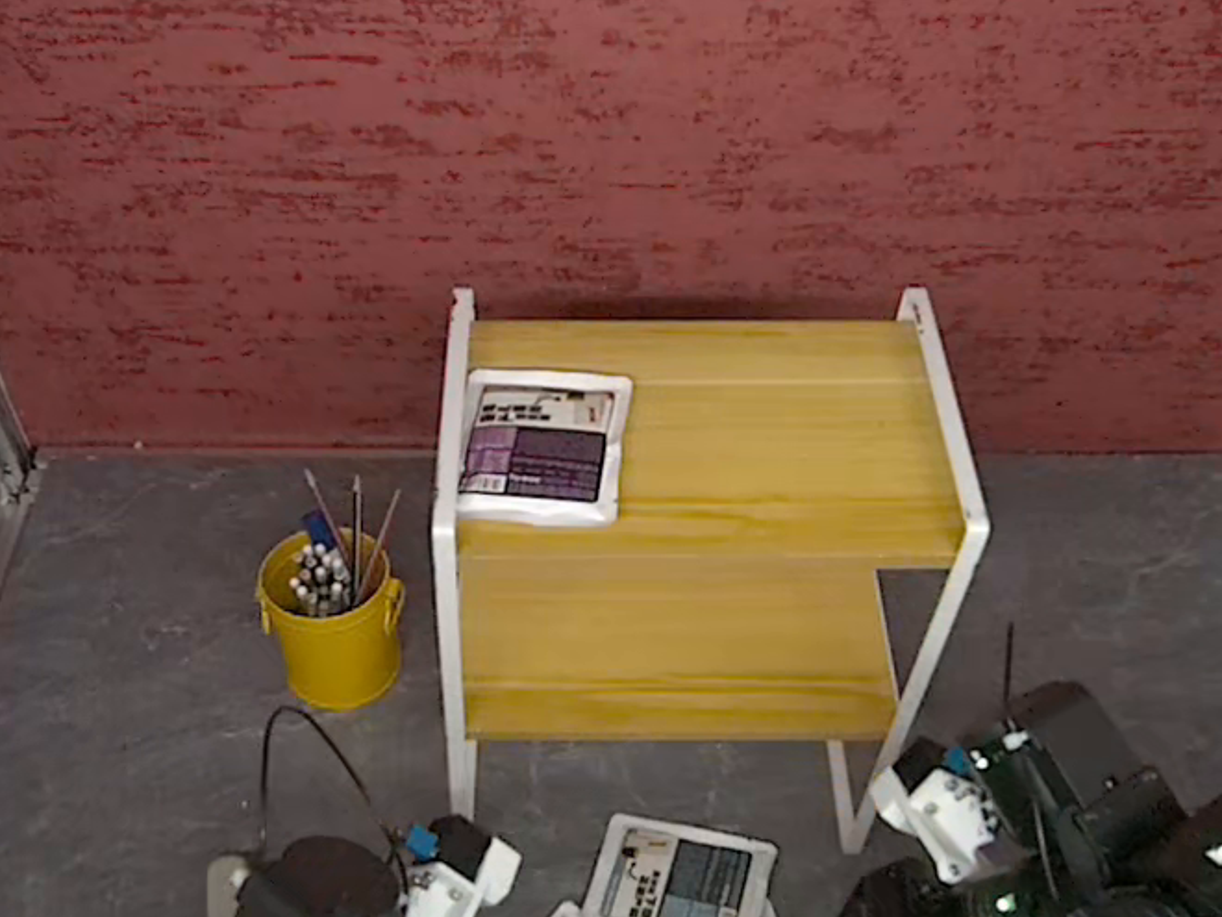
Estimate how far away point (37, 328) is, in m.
1.16
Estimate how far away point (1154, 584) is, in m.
1.15
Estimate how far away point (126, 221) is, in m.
1.08
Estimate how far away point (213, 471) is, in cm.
122.4
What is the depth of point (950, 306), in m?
1.15
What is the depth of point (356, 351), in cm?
117.6
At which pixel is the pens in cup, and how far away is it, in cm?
(328, 580), 92.5 cm
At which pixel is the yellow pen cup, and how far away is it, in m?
(347, 660), 1.027 m
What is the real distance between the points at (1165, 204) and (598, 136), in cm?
45.3
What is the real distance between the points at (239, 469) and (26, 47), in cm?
39.3
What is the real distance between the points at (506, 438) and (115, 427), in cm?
63.6
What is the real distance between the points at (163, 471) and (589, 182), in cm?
47.8
